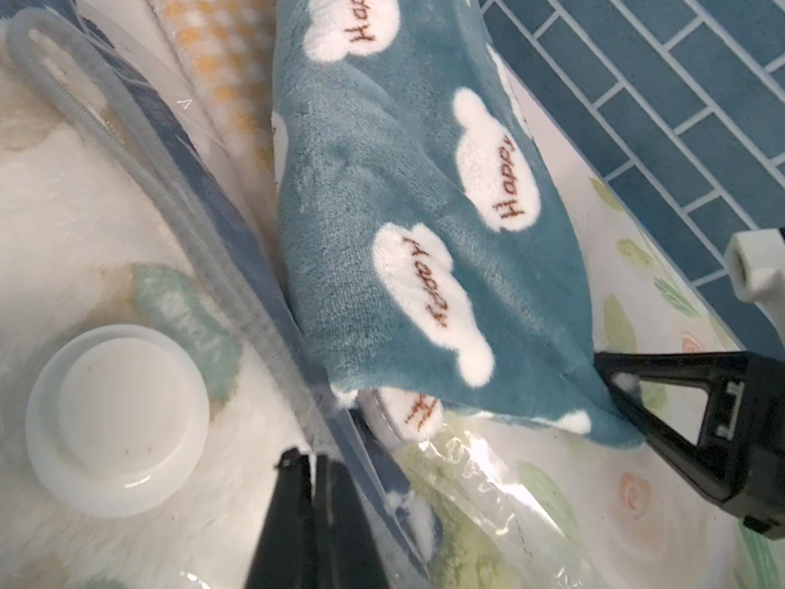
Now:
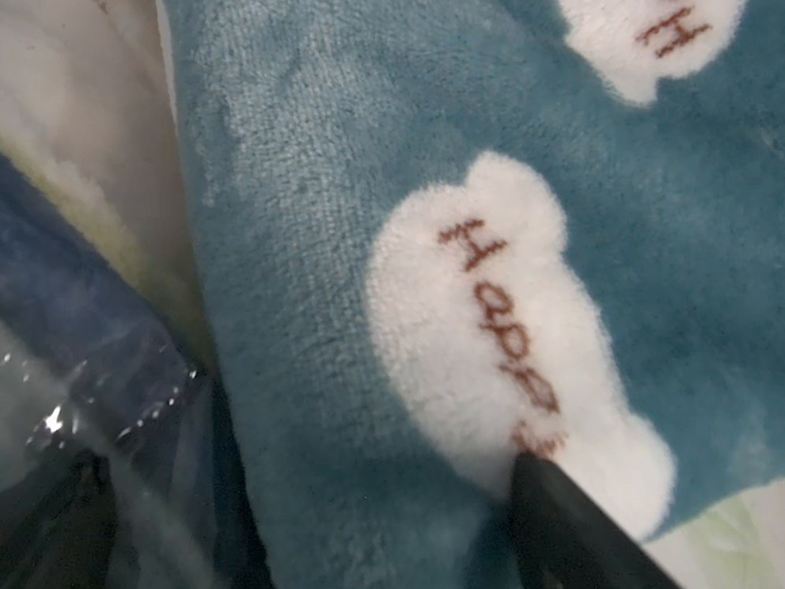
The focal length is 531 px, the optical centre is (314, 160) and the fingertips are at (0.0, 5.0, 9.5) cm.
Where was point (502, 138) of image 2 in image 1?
[428, 221]
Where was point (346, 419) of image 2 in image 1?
[361, 291]
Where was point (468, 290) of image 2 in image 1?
[413, 261]
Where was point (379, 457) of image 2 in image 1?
[373, 304]
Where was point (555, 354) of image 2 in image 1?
[448, 295]
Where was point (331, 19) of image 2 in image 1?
[363, 152]
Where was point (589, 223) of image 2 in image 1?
[462, 268]
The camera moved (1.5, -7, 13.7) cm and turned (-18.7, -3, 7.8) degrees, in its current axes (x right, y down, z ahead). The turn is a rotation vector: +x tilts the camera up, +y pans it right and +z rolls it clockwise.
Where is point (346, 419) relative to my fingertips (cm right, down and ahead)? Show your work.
In image 1: (361, 291)
Lens distortion: small
Corrected for the turn = (361, 291) rotated by (18.7, 3, -7.8) degrees = (393, 106)
Disparity in y = 106 - 419 = -313 px
Pixels from centre = 106 - 160 = -54 px
Depth = (focal length × move down - pixels from centre × move ahead) / disparity = (531 × (-7) - (-54) × 13.7) / (-313) = (-3717 - (-739.8)) / (-313) = -2977.2 / (-313) = 9.5 cm
Right of the camera ≈ 0.6 cm
Down from the camera ≈ 4.3 cm
Offset = (right, down, depth) - fingertips = (0.6, 4.3, 9.5) - (0.0, 5.0, 9.5) = (0.6, -0.7, 0.0) cm
Between the fingers? yes
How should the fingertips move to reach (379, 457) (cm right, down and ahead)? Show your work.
In image 1: (373, 304)
Lens distortion: small
Corrected for the turn = (373, 304) rotated by (18.7, 3, -7.8) degrees = (406, 117)
Disparity in y = 117 - 457 = -340 px
Pixels from centre = 117 - 160 = -43 px
Depth = (focal length × move down - pixels from centre × move ahead) / disparity = (531 × (-7) - (-43) × 13.7) / (-340) = (-3717 - (-589.1)) / (-340) = -3127.9 / (-340) = 9.2 cm
Right of the camera ≈ 1.1 cm
Down from the camera ≈ 4.8 cm
Offset = (right, down, depth) - fingertips = (1.1, 4.8, 9.2) - (0.0, 5.0, 9.5) = (1.1, -0.2, -0.3) cm
Between the fingers? yes
